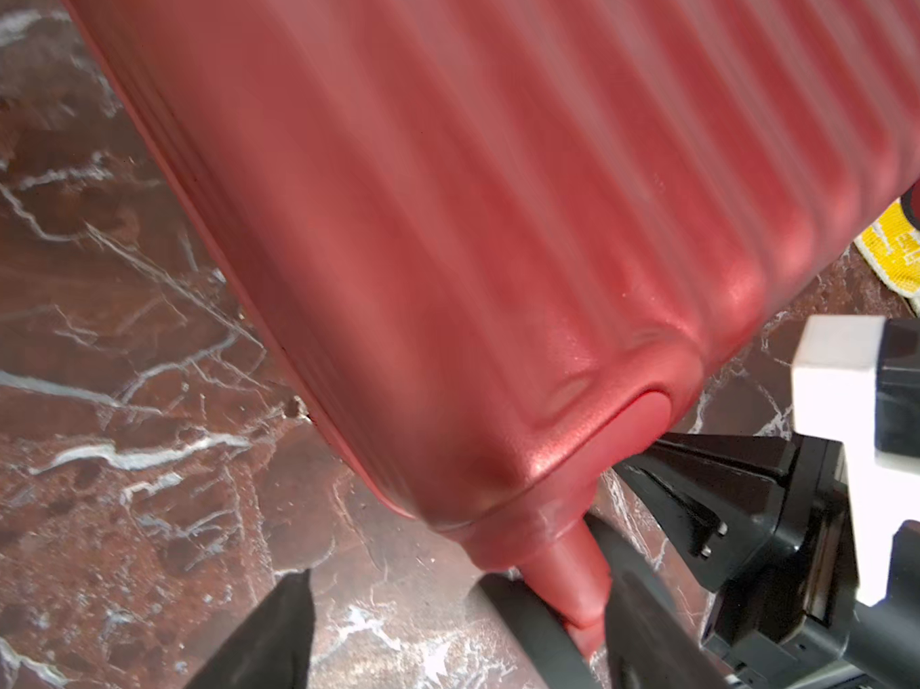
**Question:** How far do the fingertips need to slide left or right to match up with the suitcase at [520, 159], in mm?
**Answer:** 18 mm right.

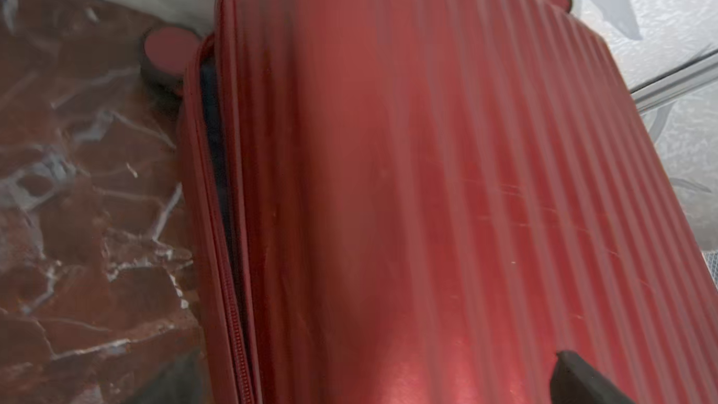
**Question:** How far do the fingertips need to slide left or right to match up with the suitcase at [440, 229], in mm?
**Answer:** 28 mm right.

